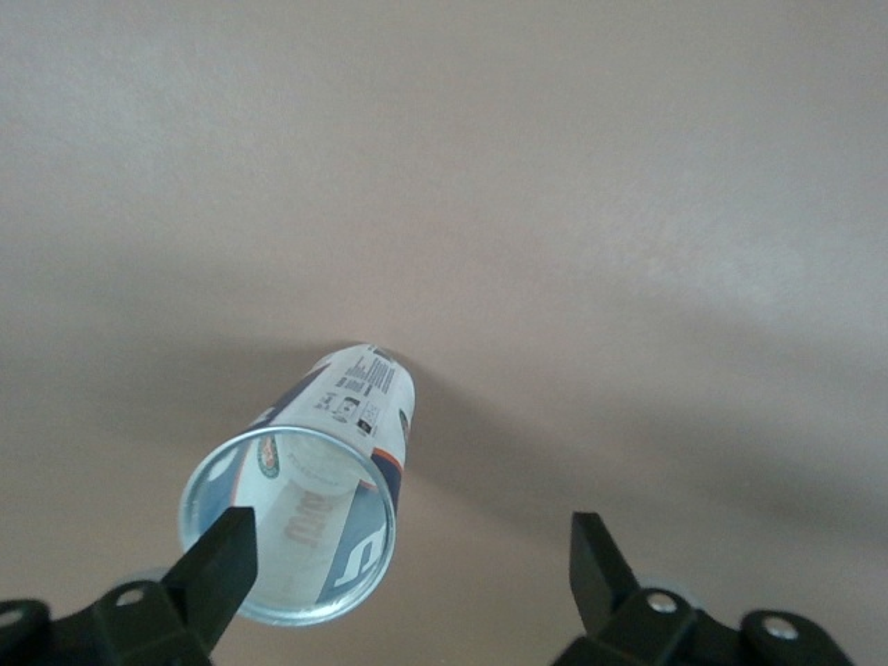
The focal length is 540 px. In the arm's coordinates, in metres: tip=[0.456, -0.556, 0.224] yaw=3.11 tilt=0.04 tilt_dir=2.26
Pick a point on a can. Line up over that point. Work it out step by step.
Can: pixel (312, 433)
Going straight down, the gripper lands at: (425, 387)
Error right in the picture ≈ -0.037 m
Error up in the picture ≈ 0.026 m, ignoring height (the point only appears below the landing spot because of the viewpoint)
Picture right, in the arm's axes = (cos(yaw), sin(yaw)) = (cos(3.11), sin(3.11)) = (-1.000, 0.032)
Picture up, in the arm's axes = (-sin(yaw), cos(yaw)) = (-0.032, -1.000)
Move = error right × picture right + error up × picture up = -0.037 × (-1.000, 0.032) + 0.026 × (-0.032, -1.000) = (0.036, -0.027) m
Target = tip + move = (0.456, -0.556) + (0.036, -0.027) = (0.492, -0.583) m
Length of the move = √(0.036² + (-0.027)²) = 0.045 m
Lined up before moving (within 0.02 m)? 0.045 ≥ 0.02, so no
